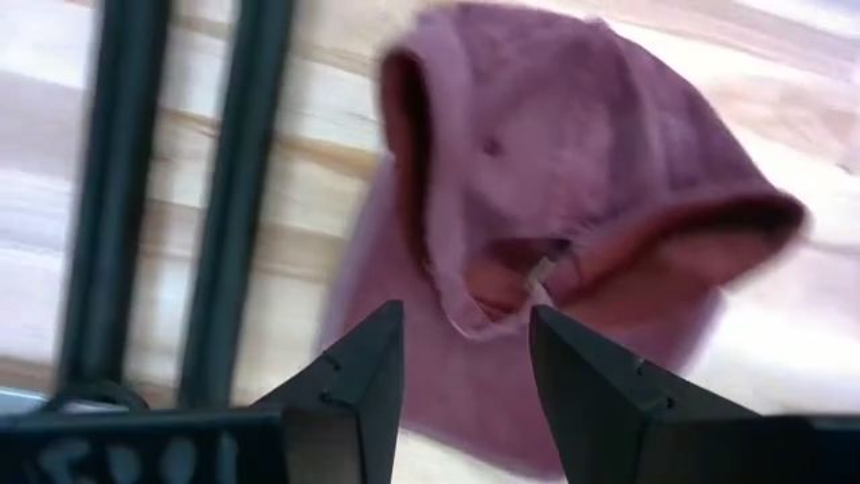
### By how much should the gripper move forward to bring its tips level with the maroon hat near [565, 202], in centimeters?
13.3 cm

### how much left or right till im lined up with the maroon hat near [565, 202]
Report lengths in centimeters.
6.0 cm to the right

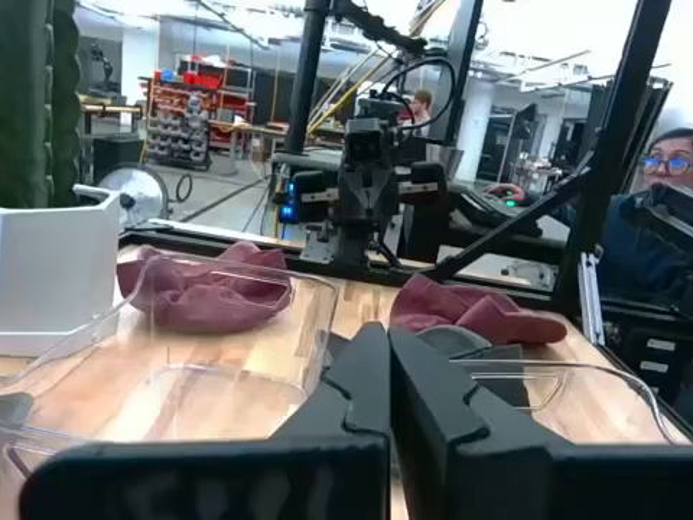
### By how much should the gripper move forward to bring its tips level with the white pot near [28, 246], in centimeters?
28.6 cm

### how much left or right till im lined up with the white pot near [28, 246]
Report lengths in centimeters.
29.0 cm to the left

